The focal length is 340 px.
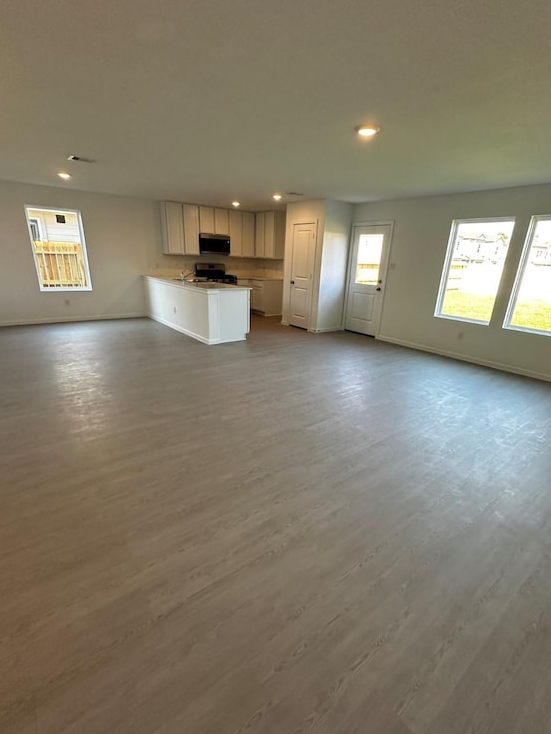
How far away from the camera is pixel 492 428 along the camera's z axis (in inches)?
126

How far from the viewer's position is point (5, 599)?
1514mm

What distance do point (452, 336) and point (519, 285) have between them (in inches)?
45.9

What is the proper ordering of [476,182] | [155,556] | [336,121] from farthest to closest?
[476,182] > [336,121] > [155,556]

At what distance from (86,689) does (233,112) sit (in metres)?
3.45

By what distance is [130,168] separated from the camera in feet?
15.3

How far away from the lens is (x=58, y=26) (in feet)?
5.94

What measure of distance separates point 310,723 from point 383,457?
1.81 metres

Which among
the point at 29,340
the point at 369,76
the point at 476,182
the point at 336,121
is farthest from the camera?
the point at 29,340

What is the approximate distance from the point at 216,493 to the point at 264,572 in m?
0.69

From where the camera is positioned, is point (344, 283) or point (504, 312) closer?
point (504, 312)

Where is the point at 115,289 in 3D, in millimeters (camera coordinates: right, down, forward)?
(-3375, -1616, 7424)

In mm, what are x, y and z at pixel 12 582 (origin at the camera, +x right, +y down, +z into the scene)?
(-1227, 1013, 1596)

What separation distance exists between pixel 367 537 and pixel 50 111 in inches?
154

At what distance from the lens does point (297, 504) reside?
214 cm

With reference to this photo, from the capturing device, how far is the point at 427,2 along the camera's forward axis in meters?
1.49

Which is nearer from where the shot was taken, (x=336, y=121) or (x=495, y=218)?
(x=336, y=121)

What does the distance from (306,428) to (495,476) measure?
1520mm

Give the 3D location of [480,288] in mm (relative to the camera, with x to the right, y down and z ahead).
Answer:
(3211, -1211, 5287)

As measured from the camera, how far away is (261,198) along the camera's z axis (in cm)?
658

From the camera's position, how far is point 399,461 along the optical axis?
8.61ft

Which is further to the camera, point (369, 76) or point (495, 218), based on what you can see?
point (495, 218)

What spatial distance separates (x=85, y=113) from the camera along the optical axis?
287 cm
